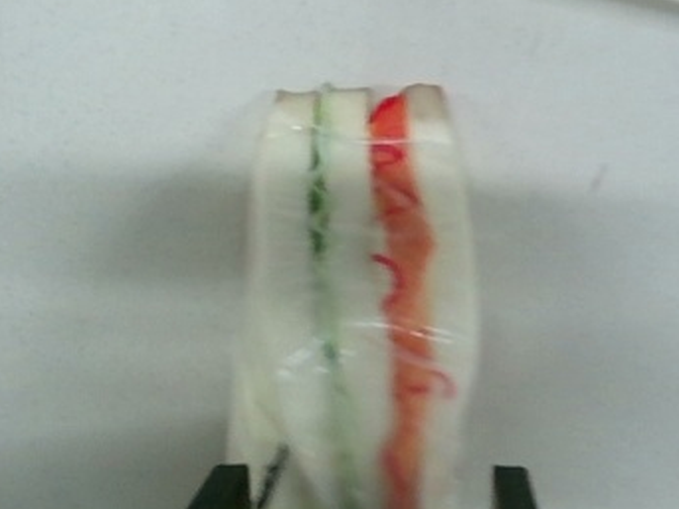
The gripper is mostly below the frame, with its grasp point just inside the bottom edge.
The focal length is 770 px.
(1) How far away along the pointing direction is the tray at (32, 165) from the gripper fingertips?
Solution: 0.043 m
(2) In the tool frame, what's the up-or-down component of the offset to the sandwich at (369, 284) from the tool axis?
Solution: up: 0.043 m
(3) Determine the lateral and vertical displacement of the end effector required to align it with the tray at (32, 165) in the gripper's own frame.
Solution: left: 0.089 m and up: 0.069 m
